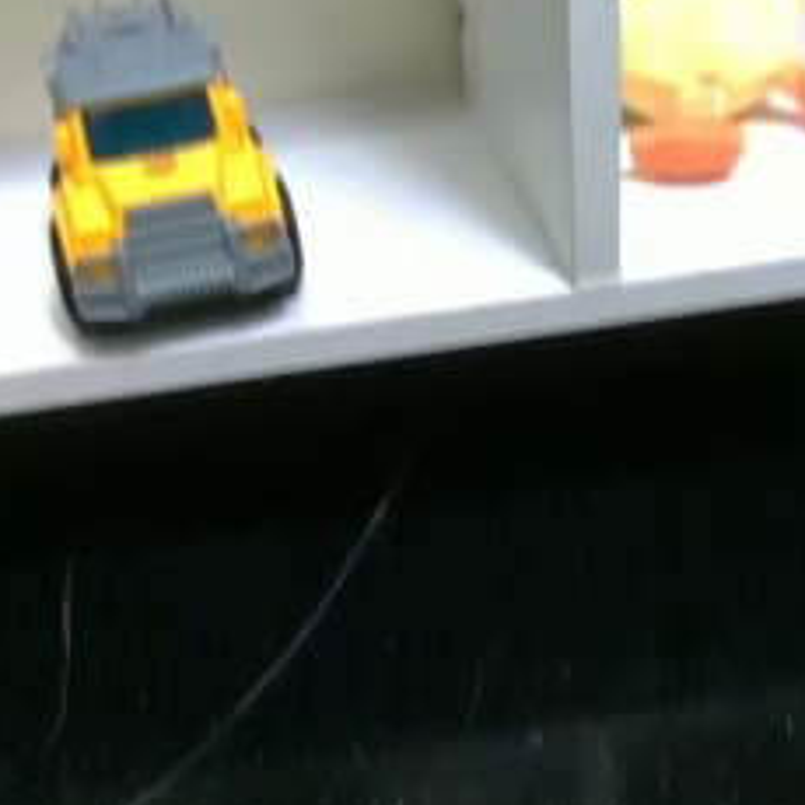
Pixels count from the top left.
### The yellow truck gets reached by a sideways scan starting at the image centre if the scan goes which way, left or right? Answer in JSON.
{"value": "left"}

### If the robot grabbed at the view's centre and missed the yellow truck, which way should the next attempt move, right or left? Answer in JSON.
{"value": "left"}

